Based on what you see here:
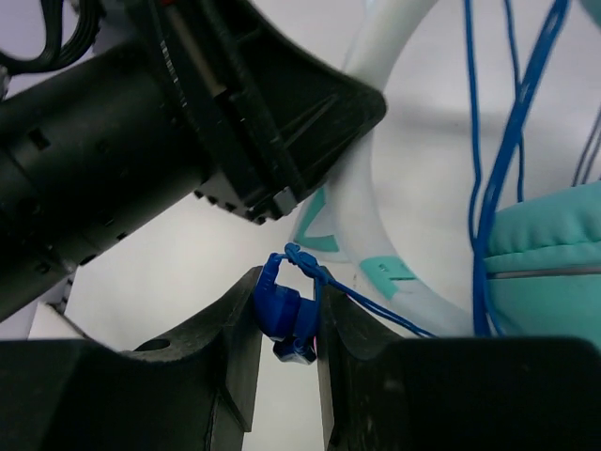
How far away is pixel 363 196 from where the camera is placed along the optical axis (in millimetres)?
176

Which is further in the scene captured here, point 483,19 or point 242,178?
point 483,19

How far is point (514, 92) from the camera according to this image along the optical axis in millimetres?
247

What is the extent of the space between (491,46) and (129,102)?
25.6cm

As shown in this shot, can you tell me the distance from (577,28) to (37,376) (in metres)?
0.315

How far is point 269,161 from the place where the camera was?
0.441ft

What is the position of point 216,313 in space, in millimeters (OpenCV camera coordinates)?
(-22, 22, 96)

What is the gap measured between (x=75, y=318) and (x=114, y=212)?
496 millimetres

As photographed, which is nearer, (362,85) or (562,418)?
(562,418)

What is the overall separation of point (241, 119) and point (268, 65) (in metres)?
0.029

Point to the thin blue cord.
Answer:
[486, 211]

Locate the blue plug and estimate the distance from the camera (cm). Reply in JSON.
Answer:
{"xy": [282, 315], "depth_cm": 12.1}

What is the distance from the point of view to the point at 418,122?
0.283 m

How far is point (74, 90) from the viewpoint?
0.109 meters

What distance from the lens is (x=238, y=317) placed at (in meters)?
0.093

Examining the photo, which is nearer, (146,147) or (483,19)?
(146,147)

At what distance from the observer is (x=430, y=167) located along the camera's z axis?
10.69 inches

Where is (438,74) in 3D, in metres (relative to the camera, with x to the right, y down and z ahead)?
(0.103, -0.117, 0.280)

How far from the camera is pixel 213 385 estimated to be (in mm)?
68
